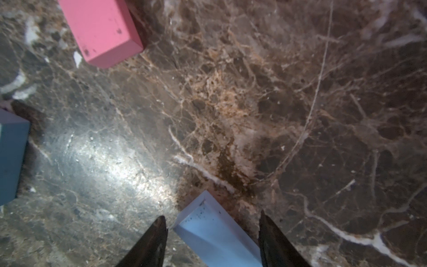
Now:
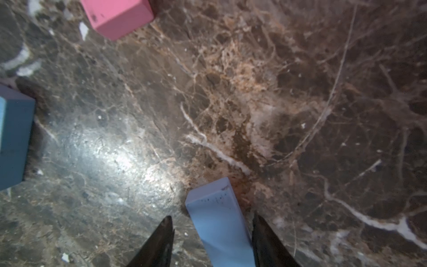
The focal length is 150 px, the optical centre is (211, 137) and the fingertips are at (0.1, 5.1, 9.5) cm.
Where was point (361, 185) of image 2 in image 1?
[338, 202]
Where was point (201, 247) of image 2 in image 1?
[189, 261]
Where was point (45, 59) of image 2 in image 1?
[40, 84]
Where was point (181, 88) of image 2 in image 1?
[169, 112]
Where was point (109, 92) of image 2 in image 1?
[101, 115]
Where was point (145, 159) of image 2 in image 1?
[135, 178]
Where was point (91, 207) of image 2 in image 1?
[83, 223]
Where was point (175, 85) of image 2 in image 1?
[163, 110]
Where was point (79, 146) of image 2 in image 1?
[72, 165]
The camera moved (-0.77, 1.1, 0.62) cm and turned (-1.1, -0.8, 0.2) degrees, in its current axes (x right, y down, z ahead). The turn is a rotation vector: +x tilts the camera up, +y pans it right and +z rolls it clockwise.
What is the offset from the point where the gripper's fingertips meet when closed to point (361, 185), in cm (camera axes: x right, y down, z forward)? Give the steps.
Match in image 1: (338, 202)
Lens distortion: small
With the camera's turn undone = (338, 202) rotated by (1.1, 0.8, -0.2) degrees = (341, 199)
Shift in x = 341 - 361 = -20 px
Pixels from centre = 341 - 211 = 130 px
Depth = (focal length · move right - pixels from centre · move ahead) / shift = (150 · (-0.77) - 130 · 0.62) / (-20) = (-115.5 - 80.6) / (-20) = -196.1 / (-20) = 9.8 cm
Right of the camera ≈ 9.8 cm
Down from the camera ≈ 2.9 cm
From the fingertips = (right, down, depth) - fingertips = (9.8, 2.9, 9.8) - (0.1, 5.1, 9.5) = (9.7, -2.2, 0.3) cm
Would closing now pinch that exact spot? no
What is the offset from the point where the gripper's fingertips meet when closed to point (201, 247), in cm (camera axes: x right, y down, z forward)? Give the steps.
Match in image 1: (189, 261)
Lens distortion: small
With the camera's turn undone = (189, 261) rotated by (1.1, 0.8, -0.2) degrees = (192, 256)
Shift in x = 192 - 201 = -9 px, too small to triangulate
Depth by eye ≈ 11.0 cm
Right of the camera ≈ -0.7 cm
Down from the camera ≈ 7.5 cm
From the fingertips = (right, down, depth) - fingertips = (-0.7, 7.5, 11.0) - (0.1, 5.1, 9.5) = (-0.8, 2.4, 1.5) cm
Would closing now pinch that exact spot? no
